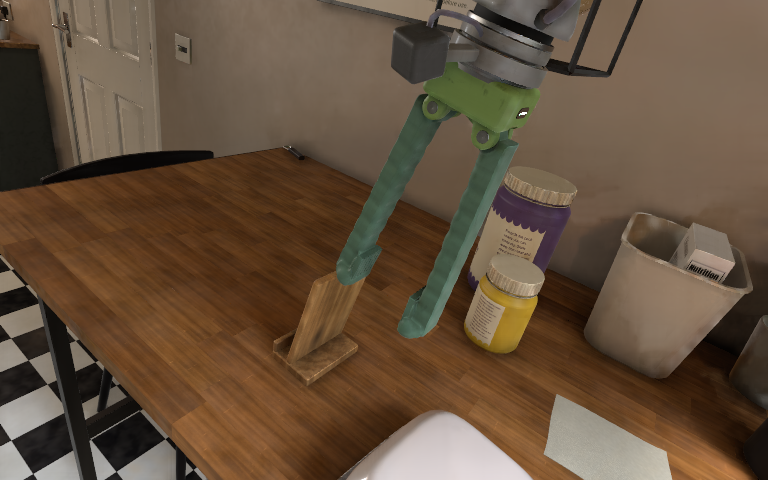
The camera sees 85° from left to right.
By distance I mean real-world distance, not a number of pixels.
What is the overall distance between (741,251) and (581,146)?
33.5 cm

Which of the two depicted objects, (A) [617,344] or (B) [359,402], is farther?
(A) [617,344]

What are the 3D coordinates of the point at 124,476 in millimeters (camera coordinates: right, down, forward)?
(-791, 721, 1288)

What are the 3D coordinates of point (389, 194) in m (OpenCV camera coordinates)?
(0.005, -0.039, 0.367)

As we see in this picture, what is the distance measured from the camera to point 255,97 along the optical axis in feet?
4.486

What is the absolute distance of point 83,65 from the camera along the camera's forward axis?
2003mm

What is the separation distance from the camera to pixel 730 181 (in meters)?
0.740

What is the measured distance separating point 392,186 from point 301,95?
1.001m

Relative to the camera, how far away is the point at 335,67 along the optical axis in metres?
1.153

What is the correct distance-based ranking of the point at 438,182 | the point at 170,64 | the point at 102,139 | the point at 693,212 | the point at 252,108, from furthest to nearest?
the point at 102,139
the point at 170,64
the point at 252,108
the point at 438,182
the point at 693,212

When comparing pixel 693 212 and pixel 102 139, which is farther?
pixel 102 139

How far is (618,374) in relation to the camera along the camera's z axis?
0.688m

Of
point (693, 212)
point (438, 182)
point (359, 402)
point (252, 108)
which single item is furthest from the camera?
point (252, 108)

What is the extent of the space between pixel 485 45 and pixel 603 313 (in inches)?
23.06

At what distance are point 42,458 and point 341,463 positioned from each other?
1358 millimetres

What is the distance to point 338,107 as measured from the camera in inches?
46.70

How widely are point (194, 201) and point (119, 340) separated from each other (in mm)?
426

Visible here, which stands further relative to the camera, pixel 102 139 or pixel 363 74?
pixel 102 139

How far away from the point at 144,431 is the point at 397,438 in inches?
53.99

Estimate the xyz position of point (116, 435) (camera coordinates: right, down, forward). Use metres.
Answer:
(-0.881, 0.644, 1.392)

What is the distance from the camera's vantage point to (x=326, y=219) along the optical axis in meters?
0.960

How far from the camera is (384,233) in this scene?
3.138 feet

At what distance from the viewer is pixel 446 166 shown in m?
1.047
